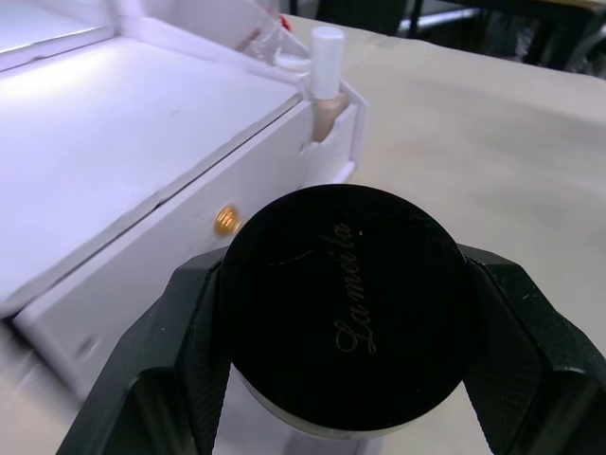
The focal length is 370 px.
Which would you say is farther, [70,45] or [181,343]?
[70,45]

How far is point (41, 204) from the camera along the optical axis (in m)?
0.113

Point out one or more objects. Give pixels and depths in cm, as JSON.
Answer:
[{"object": "compact", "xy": [346, 308], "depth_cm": 7.4}]

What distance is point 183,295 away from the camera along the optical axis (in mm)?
72

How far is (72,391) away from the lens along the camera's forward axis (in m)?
0.109

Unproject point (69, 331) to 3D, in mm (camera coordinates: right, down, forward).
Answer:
(-64, 29, 101)

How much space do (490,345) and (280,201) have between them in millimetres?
52

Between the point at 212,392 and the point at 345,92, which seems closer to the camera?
the point at 212,392

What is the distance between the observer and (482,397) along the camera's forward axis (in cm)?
7.5

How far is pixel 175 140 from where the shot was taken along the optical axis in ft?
0.478

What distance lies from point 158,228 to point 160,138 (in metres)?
0.045

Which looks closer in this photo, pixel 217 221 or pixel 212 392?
pixel 212 392

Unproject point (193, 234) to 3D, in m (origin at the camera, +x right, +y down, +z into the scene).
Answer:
(-0.040, 0.003, 0.136)

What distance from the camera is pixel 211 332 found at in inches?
2.88

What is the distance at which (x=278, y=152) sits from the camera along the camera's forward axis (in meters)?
0.173

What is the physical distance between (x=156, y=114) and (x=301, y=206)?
0.353 feet

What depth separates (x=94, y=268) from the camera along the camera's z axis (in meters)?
0.101

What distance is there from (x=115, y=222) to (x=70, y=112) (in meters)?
0.081
